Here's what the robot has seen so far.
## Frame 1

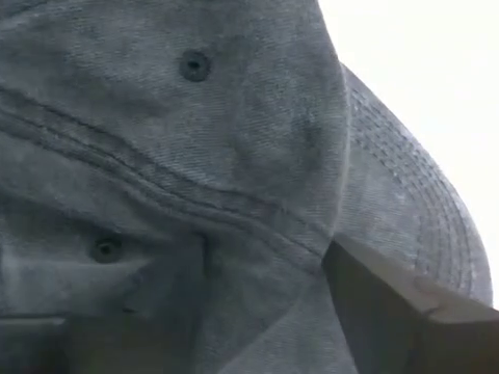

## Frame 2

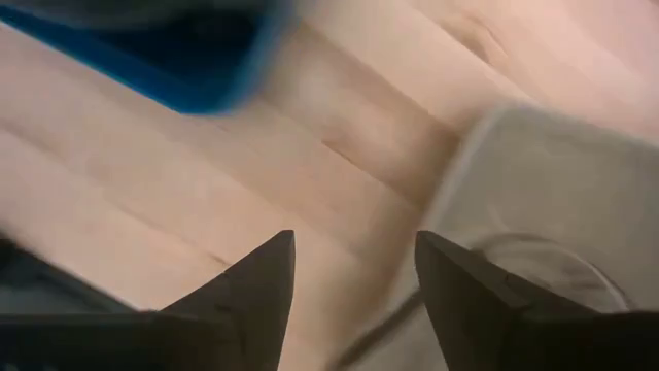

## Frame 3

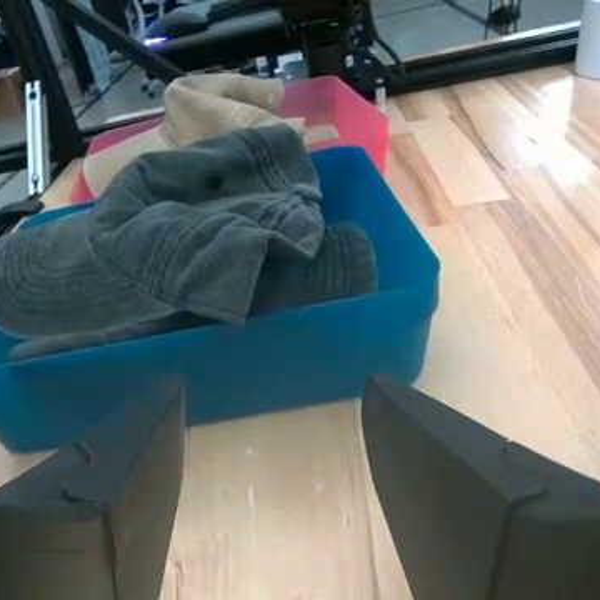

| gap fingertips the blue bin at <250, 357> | 0.139 m |
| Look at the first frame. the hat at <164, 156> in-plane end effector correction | Left 0.029 m, then up 0.033 m |
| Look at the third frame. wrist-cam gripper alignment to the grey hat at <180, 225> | Left 0.033 m, then up 0.001 m |
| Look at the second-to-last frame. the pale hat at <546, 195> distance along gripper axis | 0.094 m |
